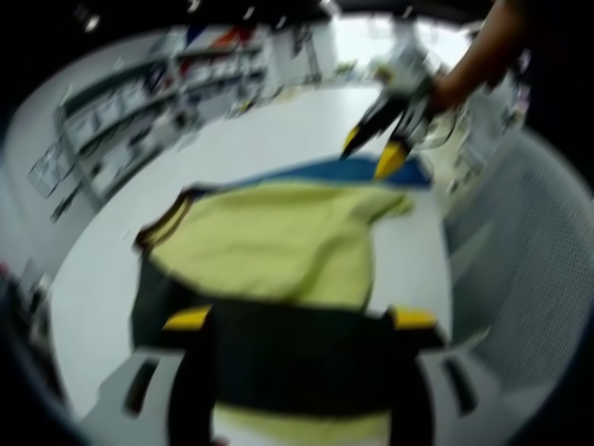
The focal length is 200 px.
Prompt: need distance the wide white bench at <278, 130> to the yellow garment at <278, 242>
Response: 48.2 centimetres

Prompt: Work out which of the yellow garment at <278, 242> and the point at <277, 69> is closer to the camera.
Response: the yellow garment at <278, 242>

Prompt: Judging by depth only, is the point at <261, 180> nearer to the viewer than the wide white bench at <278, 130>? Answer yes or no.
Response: yes

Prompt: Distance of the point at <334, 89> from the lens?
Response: 124.9 centimetres

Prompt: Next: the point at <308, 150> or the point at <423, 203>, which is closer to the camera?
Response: the point at <423, 203>

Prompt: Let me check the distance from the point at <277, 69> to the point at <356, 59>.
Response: 211.3 centimetres

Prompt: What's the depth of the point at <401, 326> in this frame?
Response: 7.9 centimetres

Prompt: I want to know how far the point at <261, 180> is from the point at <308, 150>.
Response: 14.6 centimetres

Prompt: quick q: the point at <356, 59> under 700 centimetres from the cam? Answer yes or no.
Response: yes

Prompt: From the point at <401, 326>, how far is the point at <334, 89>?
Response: 159.8 centimetres

